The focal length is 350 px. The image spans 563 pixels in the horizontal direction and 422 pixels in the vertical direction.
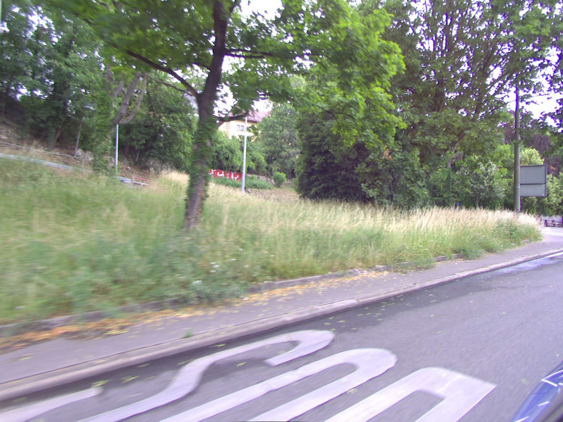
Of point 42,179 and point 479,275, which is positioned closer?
point 479,275

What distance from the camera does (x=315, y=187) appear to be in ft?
94.4

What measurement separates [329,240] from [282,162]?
59519 millimetres

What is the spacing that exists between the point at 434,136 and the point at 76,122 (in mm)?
34722

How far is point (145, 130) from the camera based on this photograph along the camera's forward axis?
42549 mm

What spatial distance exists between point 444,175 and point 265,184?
1191 inches

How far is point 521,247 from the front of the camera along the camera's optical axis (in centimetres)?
1448

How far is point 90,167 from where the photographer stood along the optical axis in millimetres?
18788

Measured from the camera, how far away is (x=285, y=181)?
227 feet

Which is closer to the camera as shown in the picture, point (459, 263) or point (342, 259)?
point (342, 259)

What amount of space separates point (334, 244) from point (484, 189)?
1964 inches

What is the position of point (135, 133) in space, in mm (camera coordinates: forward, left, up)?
(42193, 17833, 9121)

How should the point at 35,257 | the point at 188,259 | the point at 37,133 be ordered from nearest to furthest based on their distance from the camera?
the point at 35,257 → the point at 188,259 → the point at 37,133

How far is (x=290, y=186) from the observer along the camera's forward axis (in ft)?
214

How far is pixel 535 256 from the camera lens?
12431 mm

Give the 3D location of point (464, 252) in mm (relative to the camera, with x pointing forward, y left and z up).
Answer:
(11529, -5933, -1305)

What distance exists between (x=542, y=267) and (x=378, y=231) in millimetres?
4991

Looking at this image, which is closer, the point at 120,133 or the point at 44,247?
the point at 44,247

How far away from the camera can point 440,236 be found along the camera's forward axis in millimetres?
11154

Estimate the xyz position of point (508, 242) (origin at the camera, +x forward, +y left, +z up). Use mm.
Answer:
(14735, -9412, -1244)

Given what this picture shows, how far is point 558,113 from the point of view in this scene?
13.9 meters

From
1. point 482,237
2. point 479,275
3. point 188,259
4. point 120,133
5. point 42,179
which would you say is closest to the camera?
point 188,259

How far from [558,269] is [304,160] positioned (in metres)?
22.1
